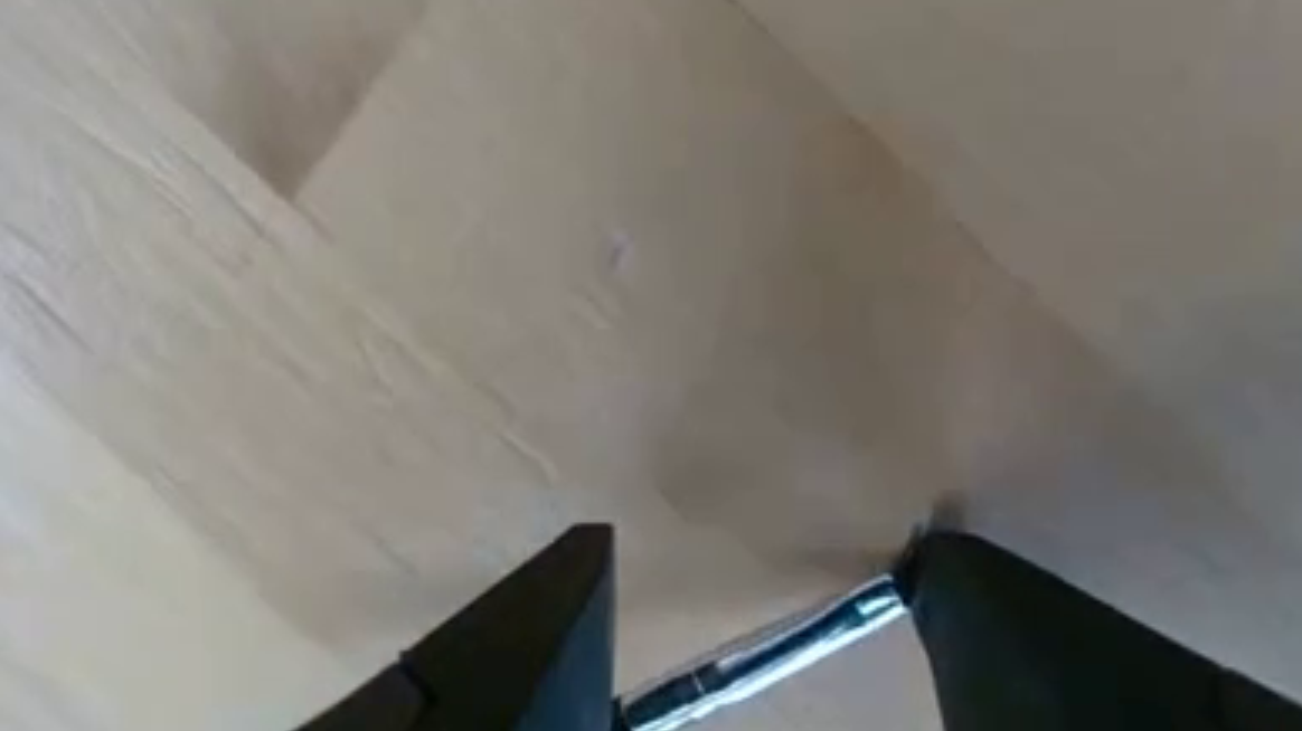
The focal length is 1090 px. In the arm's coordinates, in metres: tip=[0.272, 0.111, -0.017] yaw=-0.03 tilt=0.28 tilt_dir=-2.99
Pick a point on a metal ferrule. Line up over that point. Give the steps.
Metal ferrule: pixel (756, 655)
Where the gripper would land: (788, 571)
Offset right in the picture ≈ -0.002 m
Offset up in the picture ≈ -0.009 m
Picture right, in the arm's axes = (cos(yaw), sin(yaw)) = (cos(-0.03), sin(-0.03)) = (1.000, -0.030)
Picture up, in the arm's axes = (-sin(yaw), cos(yaw)) = (0.030, 1.000)
Move = offset right · picture right + offset up · picture up = -0.002 · (1.000, -0.030) + (-0.009) · (0.030, 1.000) = (-0.002, -0.009) m
Target = tip + move = (0.272, 0.111) + (-0.002, -0.009) = (0.270, 0.102) m
Length of the move = √((-0.002)² + (-0.009)²) = 0.009 m
Lined up before the move (within 0.02 m)? 0.009 < 0.02, so yes
